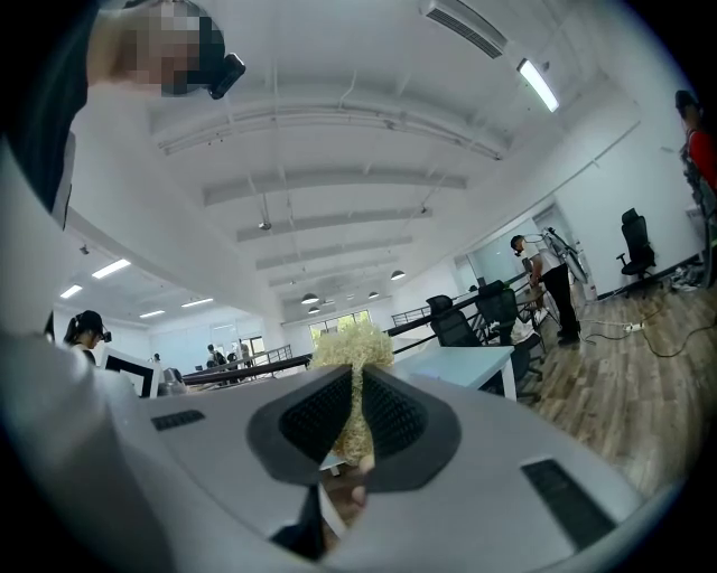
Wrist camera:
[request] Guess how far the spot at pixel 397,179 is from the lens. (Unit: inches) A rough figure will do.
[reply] 121
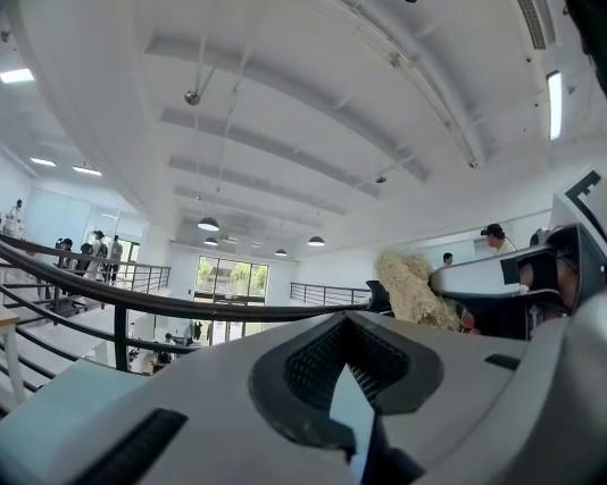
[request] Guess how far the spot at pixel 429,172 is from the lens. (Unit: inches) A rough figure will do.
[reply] 133
